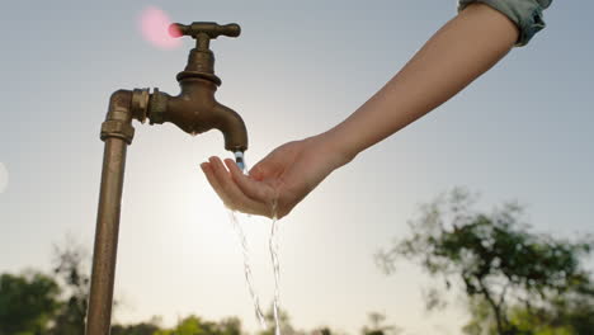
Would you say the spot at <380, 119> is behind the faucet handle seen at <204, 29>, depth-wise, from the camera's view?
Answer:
No
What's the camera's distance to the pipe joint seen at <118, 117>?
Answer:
80.6 centimeters
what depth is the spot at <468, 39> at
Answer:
67.8 centimeters
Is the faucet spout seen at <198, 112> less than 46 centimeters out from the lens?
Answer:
No
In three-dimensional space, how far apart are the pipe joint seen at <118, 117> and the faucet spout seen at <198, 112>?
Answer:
8.0 centimeters
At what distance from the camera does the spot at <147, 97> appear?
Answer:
82.3 centimeters
